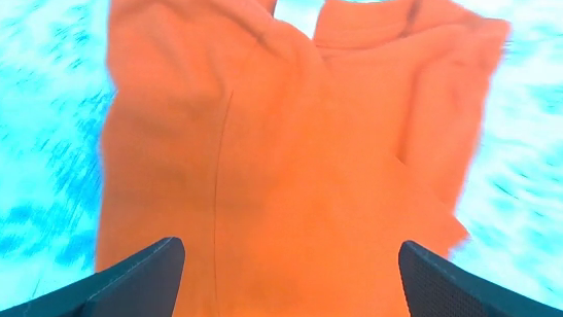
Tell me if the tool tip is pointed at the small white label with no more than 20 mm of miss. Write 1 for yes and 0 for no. 1
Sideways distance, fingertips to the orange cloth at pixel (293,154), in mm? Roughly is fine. right 2
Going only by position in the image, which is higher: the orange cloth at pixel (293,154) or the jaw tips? the orange cloth at pixel (293,154)
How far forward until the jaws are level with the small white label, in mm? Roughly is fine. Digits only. 174
